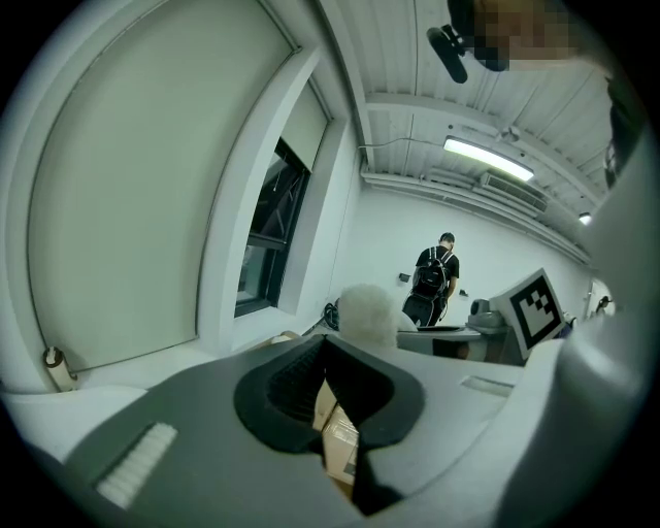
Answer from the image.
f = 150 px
Prompt: Which is the more distant of point (277, 133) and point (405, 203)? Tell me briefly.
Response: Point (405, 203), by depth.

Prompt: How much depth separates point (409, 160) from point (397, 203)? Round it. Tell me briefly.
Response: Just about 0.5 metres.

Prompt: How far from the camera would you say point (452, 229) is? Round it. Tell me briefly.
Response: Close to 2.3 metres.

